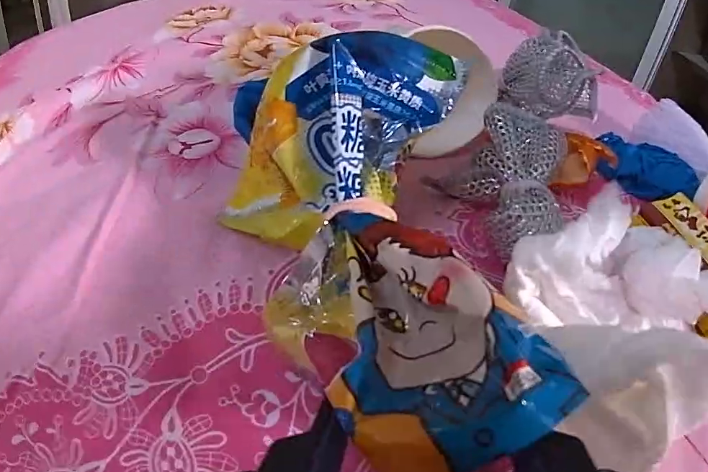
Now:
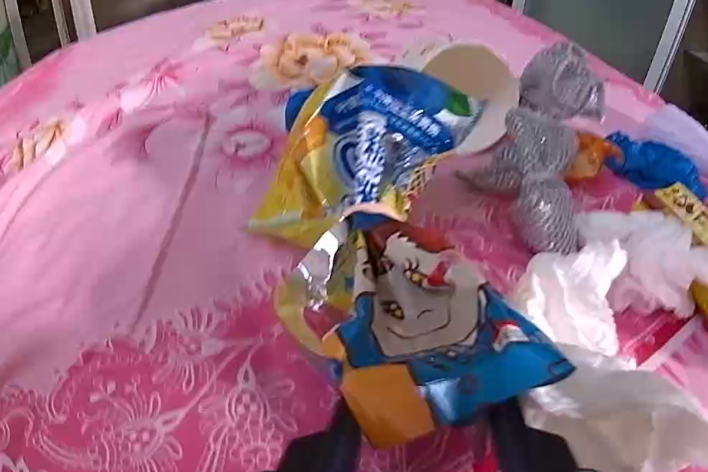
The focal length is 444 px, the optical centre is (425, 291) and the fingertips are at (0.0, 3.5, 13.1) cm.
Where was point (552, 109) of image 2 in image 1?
[538, 106]
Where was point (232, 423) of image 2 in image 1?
out of view
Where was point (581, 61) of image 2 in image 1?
[572, 53]
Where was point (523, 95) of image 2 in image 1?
[506, 90]
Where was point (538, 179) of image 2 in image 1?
[520, 187]
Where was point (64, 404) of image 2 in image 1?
out of view
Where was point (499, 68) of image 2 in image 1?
[479, 59]
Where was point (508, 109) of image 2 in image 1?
[486, 106]
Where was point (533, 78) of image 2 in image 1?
[518, 70]
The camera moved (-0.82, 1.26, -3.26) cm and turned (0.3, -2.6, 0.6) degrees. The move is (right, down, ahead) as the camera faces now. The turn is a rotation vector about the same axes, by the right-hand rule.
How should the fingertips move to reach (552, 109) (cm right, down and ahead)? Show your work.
Match in image 1: (538, 106)
Lens distortion: too large to triangulate
Estimated depth ≈ 24.2 cm
Right of the camera ≈ 7.6 cm
Down from the camera ≈ -10.9 cm
From the fingertips = (right, down, depth) - fingertips = (7.6, -10.9, 24.2) - (0.0, 3.5, 13.1) = (7.6, -14.4, 11.1) cm
Is that point where the fingertips would close? no
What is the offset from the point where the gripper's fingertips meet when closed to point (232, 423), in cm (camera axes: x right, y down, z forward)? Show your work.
Match in image 1: out of view, so can't triangulate
Estimated depth ≈ 15.0 cm
Right of the camera ≈ -7.2 cm
Down from the camera ≈ 4.9 cm
From the fingertips = (right, down, depth) - fingertips = (-7.2, 4.9, 15.0) - (0.0, 3.5, 13.1) = (-7.2, 1.4, 1.9) cm
Is that point where the fingertips would close? no
